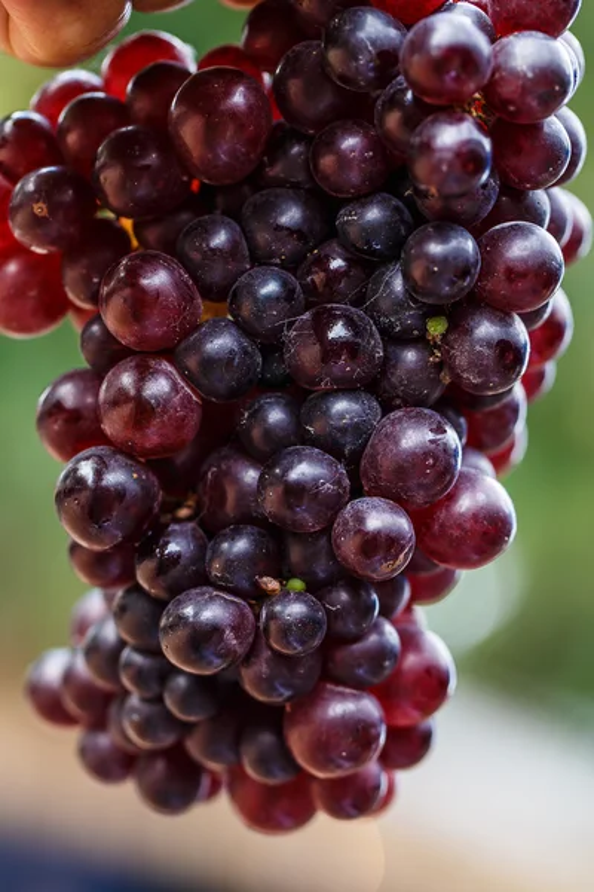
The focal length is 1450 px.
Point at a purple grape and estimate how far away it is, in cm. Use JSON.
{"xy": [106, 498], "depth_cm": 23.7}
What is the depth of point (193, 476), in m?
0.256
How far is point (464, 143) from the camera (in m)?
0.214
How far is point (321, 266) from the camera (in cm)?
23.5
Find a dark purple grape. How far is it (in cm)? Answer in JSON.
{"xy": [220, 125], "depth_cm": 23.5}
